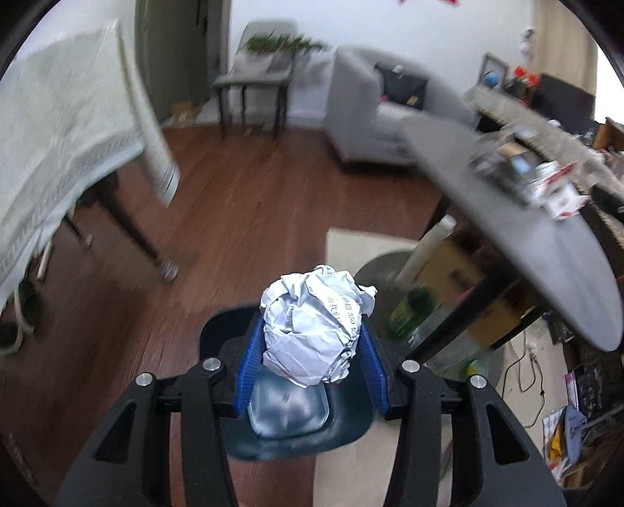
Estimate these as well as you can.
For this image, determine the depth of the grey armchair at (x=374, y=113). I need it in inches. Round it. Spell it out. thirty-four inches
What depth does the camera see the crumpled white paper ball at (x=314, y=329) at, in inches? Round it. Spell it out. four inches
8 inches: is the dark blue trash bin at (x=296, y=413) farther than that from the camera? Yes or no? yes
What's the range from the camera to the cardboard box at (x=452, y=280), in inches? Round it. Spell it out. eleven inches
What distance separates the spot at pixel (x=120, y=145) from the camera, in inches? Round it. Spell it out. eleven inches
